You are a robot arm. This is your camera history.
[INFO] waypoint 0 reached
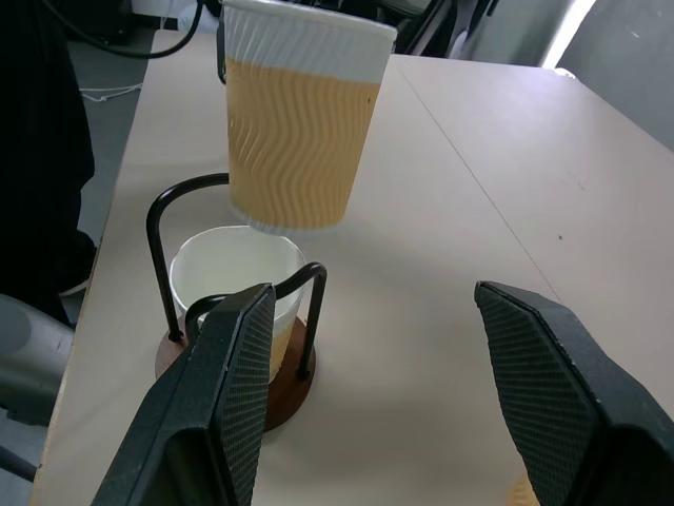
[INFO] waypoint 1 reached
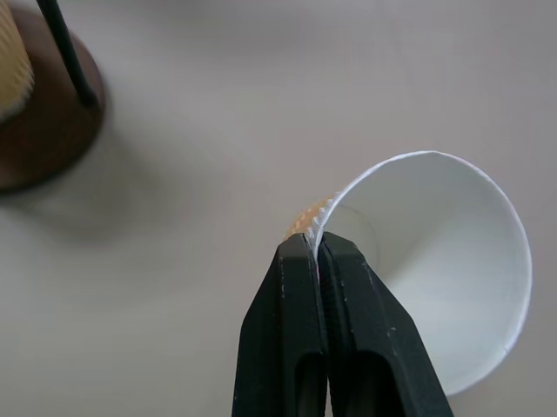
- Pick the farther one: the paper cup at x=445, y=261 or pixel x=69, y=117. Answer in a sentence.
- That's pixel x=69, y=117.
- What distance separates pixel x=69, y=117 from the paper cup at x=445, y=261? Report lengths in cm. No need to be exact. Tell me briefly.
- About 19 cm, straight-line.
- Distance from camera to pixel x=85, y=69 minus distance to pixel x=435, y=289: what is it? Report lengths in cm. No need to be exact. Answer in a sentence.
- The gap is 6 cm.
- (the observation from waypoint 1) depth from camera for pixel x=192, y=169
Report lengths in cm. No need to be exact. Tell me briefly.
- Looks like 20 cm.
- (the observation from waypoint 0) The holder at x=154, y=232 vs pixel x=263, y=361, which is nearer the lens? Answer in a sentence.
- The closer one is pixel x=263, y=361.
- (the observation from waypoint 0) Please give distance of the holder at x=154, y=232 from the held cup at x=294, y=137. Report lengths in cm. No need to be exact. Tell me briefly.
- Around 9 cm.
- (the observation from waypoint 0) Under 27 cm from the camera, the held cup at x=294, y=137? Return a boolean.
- True
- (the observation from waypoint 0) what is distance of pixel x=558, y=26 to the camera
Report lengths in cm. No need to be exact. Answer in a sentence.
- I'd estimate 111 cm.
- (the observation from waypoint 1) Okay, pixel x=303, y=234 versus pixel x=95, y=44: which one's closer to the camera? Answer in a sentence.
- The nearer one is pixel x=303, y=234.
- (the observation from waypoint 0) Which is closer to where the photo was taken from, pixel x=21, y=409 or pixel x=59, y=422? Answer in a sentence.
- It's pixel x=59, y=422.
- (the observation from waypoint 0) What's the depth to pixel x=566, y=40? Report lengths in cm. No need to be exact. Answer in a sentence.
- That's 110 cm.
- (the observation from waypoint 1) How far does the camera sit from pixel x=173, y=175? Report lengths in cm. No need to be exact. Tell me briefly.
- Roughly 20 cm.
